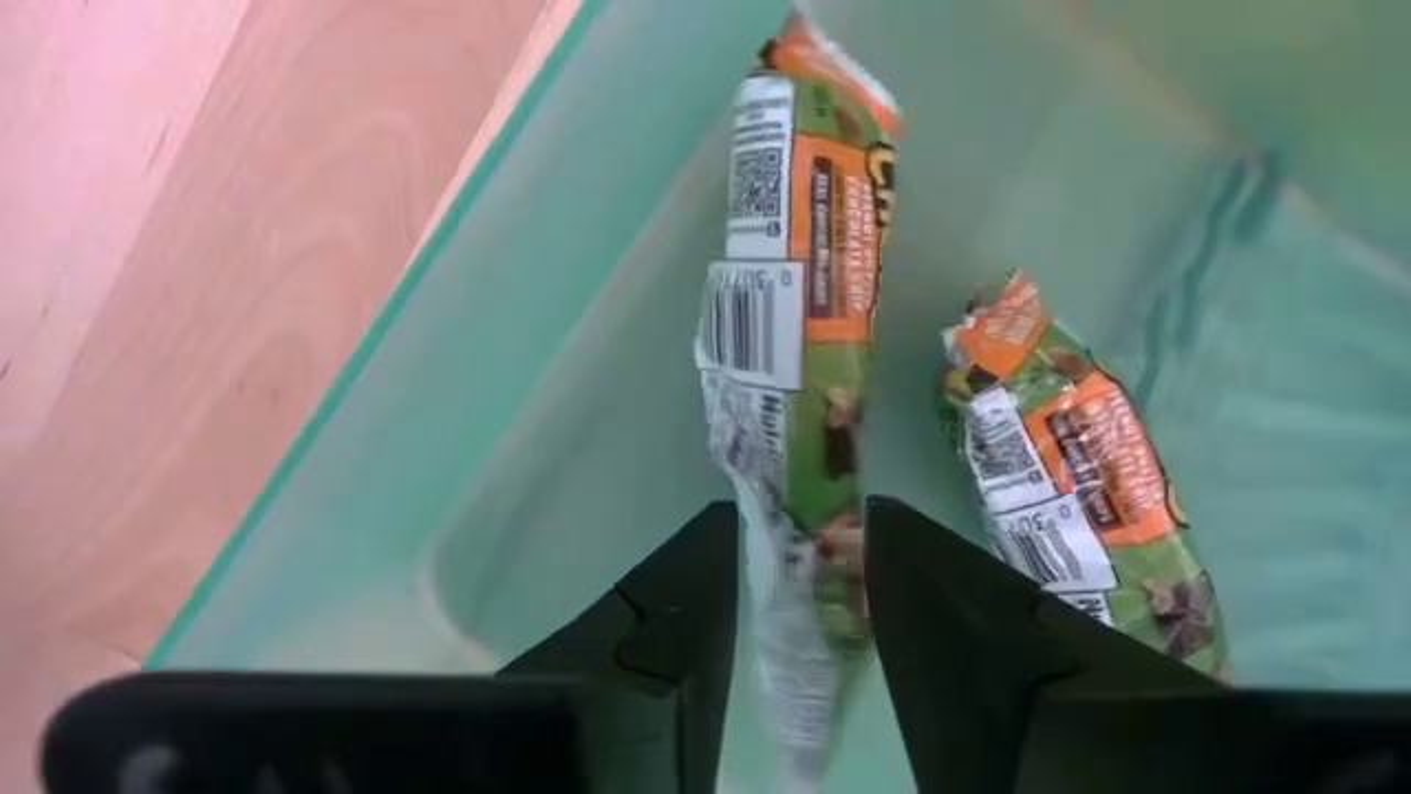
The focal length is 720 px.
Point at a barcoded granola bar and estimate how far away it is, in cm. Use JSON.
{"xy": [788, 331], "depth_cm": 9.8}
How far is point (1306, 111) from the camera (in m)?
0.124
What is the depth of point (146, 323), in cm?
13.2
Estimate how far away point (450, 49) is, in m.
0.129
